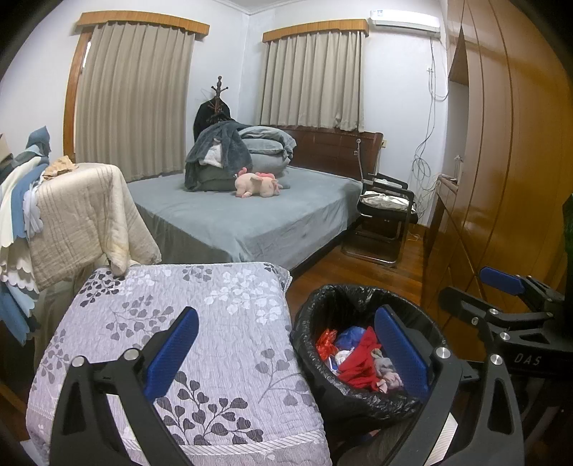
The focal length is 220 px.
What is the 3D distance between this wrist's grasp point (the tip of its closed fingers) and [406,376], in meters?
0.082

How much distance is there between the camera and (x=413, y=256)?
1807 millimetres

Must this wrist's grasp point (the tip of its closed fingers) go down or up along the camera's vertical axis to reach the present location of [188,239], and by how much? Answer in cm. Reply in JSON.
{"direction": "up", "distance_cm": 5.7}

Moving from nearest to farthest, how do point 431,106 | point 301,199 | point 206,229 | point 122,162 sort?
point 206,229, point 301,199, point 431,106, point 122,162

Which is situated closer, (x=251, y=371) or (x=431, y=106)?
(x=251, y=371)

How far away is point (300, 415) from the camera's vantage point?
0.255 metres

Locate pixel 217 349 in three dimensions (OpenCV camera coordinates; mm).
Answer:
(-128, 192, 358)

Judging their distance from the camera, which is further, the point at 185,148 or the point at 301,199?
the point at 185,148

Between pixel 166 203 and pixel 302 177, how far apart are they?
1290 mm

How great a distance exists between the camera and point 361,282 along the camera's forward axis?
142.5 centimetres

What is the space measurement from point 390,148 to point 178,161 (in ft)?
8.525

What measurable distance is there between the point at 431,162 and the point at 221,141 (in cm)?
209.9

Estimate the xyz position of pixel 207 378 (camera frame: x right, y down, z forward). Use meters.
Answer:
(-0.132, 0.222, 0.298)

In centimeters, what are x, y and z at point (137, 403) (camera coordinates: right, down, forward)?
(-4.9, 5.2, 4.5)

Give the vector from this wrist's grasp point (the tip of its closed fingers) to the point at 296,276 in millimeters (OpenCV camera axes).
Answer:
(66, 172, 1281)

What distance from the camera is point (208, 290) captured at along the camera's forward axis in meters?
0.501

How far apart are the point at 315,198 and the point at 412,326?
1150mm

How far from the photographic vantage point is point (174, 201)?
124.0cm

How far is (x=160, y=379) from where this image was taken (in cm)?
6.9

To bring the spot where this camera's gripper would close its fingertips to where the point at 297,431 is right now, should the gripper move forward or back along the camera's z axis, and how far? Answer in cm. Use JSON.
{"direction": "forward", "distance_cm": 9.9}

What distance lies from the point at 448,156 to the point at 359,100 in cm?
115.9

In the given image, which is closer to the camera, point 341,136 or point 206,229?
point 206,229

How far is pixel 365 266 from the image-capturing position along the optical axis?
63.24 inches

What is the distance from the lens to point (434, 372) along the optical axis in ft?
0.204

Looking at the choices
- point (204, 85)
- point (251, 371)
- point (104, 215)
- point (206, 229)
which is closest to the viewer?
point (251, 371)

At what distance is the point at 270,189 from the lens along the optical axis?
1.395 meters

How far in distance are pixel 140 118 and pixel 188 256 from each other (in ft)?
6.773
